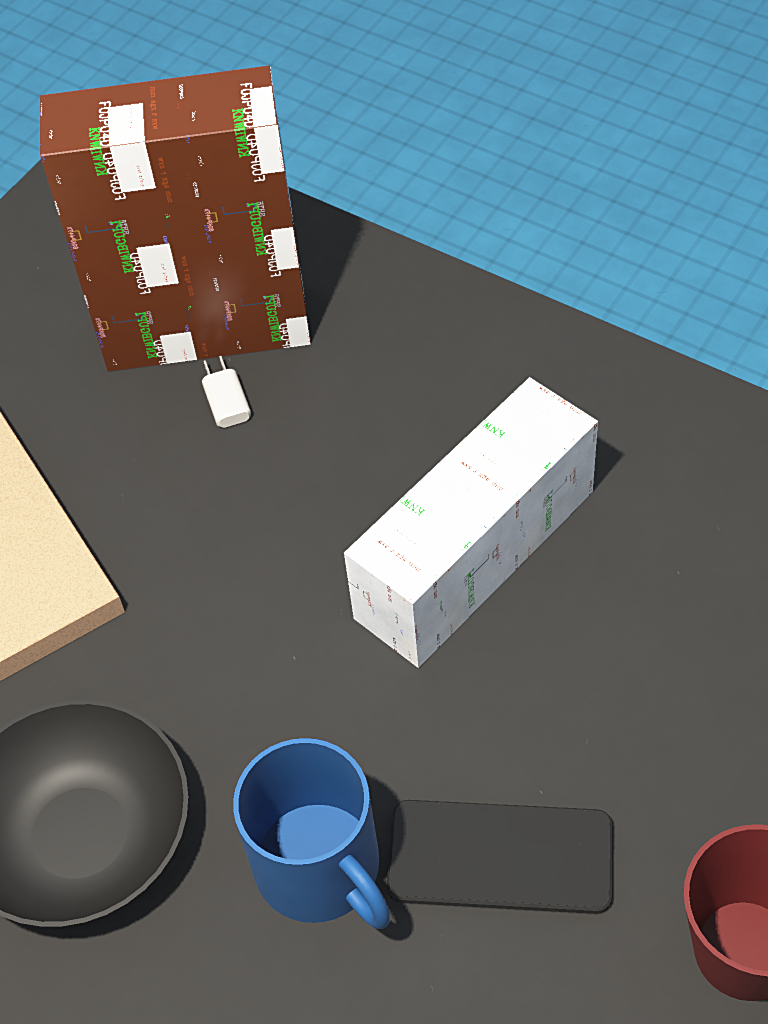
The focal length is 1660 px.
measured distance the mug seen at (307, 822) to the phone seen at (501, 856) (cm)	12.8
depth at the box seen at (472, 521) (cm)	110.2
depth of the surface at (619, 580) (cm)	117.1
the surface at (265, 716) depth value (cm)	112.7
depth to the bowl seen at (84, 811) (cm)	109.1
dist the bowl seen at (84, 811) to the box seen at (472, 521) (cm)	31.9
